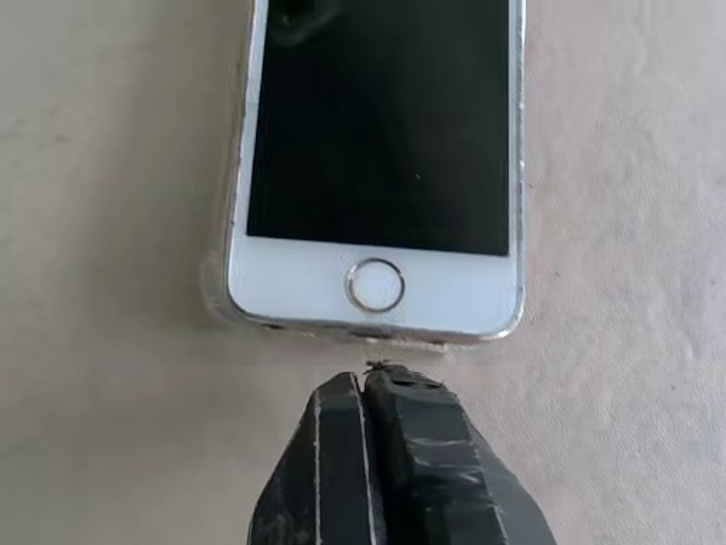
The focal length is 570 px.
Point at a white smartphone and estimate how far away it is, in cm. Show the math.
Position in the image: (376, 222)
Opposite edges: (236, 170), (522, 170)
Span in pixels = 522 - 236 = 286 px
Real span ≈ 5.5 cm
Distance from the camera = focal length × real span / span in pixels = 570 × 5.5 / 286 = 11.0 cm
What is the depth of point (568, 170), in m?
0.124
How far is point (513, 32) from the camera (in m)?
0.111
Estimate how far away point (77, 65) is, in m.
0.114
